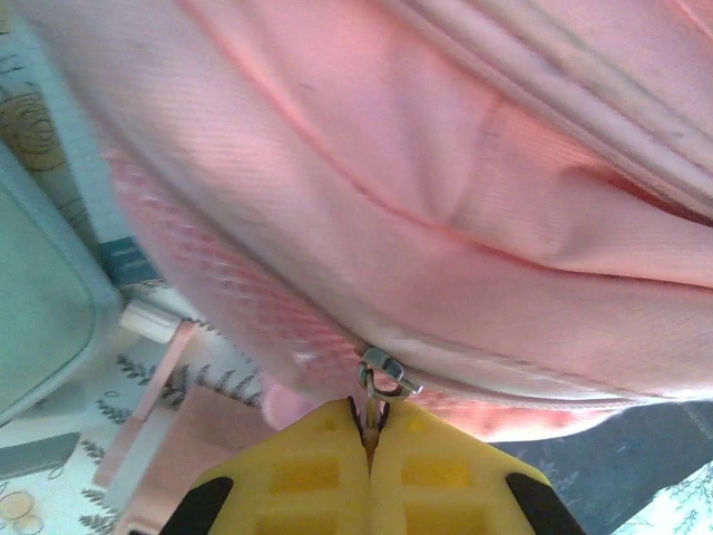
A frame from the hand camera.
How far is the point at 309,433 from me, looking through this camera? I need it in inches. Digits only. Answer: 3.0
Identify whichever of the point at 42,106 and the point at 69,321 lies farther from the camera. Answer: point at 42,106
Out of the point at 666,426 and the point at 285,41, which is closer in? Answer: point at 285,41
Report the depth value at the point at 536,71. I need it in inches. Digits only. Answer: 4.8
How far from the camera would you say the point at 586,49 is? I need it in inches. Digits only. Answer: 4.7
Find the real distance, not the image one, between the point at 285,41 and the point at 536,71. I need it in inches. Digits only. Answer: 2.8
